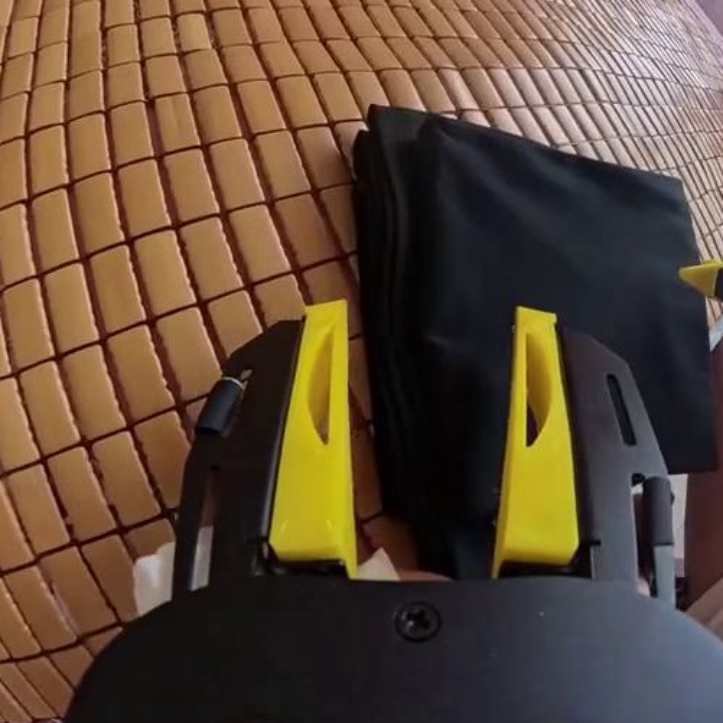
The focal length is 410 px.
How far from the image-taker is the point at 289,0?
201mm

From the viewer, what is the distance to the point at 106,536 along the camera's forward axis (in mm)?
143

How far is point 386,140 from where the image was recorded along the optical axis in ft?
0.59

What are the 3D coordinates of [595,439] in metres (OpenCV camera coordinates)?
(0.047, 0.017, 0.074)

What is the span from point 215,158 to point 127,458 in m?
0.14

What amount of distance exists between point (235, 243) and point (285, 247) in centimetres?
2.2

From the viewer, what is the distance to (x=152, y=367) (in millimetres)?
157

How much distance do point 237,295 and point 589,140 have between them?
0.28 m

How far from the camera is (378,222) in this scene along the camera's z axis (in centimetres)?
18.0

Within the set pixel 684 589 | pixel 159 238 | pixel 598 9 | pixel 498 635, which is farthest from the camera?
pixel 598 9

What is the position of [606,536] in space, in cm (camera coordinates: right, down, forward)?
(4.1, 3.2, 6.0)

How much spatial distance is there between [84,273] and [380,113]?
161 millimetres

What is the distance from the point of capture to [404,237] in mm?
177

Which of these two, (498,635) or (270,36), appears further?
(270,36)

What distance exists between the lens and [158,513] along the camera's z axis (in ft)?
0.49

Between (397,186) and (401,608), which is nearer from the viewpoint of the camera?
(401,608)

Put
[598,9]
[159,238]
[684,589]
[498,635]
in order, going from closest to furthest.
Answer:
[498,635] < [159,238] < [684,589] < [598,9]

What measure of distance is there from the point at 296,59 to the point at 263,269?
0.439 feet

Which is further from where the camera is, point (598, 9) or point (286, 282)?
point (598, 9)

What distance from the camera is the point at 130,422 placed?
0.15m

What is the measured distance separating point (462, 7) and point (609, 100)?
16.2cm

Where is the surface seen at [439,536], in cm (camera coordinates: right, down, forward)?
(3.1, 7.6, 16.6)

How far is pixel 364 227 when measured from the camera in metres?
0.18
